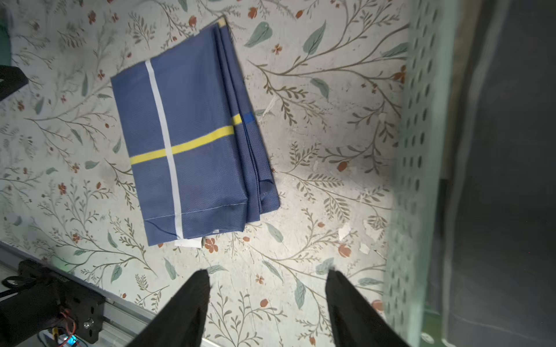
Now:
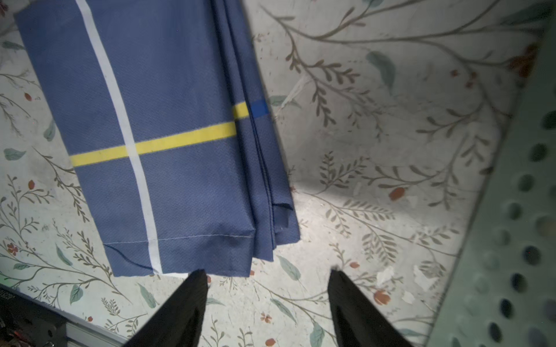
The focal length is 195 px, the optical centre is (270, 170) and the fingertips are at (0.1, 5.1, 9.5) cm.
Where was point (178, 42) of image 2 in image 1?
[200, 83]
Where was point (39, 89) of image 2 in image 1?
[115, 119]
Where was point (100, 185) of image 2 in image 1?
[147, 176]
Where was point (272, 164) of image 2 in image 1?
[258, 153]
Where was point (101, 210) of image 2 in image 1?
[145, 194]
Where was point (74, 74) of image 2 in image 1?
[139, 107]
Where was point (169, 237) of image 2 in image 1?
[189, 211]
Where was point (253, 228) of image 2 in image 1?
[246, 197]
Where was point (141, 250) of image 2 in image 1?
[170, 221]
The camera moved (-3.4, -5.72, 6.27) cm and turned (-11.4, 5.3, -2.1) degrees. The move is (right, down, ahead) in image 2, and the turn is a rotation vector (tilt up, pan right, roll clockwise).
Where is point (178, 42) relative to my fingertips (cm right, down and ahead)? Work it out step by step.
Same point in image 1: (200, 83)
Lens distortion: small, but non-square pixels can throw off triangulation
Depth ≈ 12.8 cm
Right of the camera ≈ -6.0 cm
Down from the camera ≈ -7.9 cm
From the fingertips = (right, down, depth) - fingertips = (-6.0, -7.9, 12.8) - (0.1, 5.1, 9.5) = (-6.1, -13.0, 3.3) cm
Is that point where the fingertips would close? no
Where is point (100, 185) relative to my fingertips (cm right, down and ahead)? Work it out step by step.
Same point in image 1: (147, 176)
Lens distortion: small
With the camera's turn undone = (147, 176) rotated by (11.4, -5.3, 2.1) degrees = (118, 131)
Parallax in y = 131 - 185 = -54 px
Pixels from centre = 131 - 170 = -39 px
Depth = (focal length * move down - pixels from centre * move ahead) / parallax = (195 * (-5.72) - (-39) * 6.27) / (-54) = (-1115.4 - (-244.53)) / (-54) = -870.87 / (-54) = 16.1 cm
Right of the camera = (x - centre x) * depth / focal length = (100 - 270) * 16.1 / 195 = -14.0 cm
Down from the camera = (y - centre y) * depth / focal length = (185 - 170) * 16.1 / 195 = 1.2 cm
From the fingertips = (right, down, depth) - fingertips = (-14.0, 1.2, 16.1) - (0.1, 5.1, 9.5) = (-14.1, -3.9, 6.6) cm
Is that point where the fingertips would close? no
